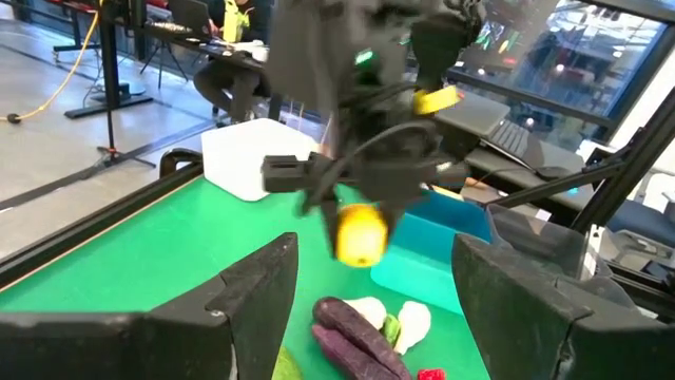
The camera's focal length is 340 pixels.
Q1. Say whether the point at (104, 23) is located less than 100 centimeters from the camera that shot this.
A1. no

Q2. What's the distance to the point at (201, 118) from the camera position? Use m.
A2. 3.520 meters

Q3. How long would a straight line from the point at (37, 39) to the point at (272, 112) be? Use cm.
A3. 342.6 centimeters

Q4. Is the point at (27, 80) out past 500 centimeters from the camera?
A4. no

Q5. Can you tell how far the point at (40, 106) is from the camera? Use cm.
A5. 279.3 centimeters

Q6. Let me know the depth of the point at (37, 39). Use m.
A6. 4.029 meters

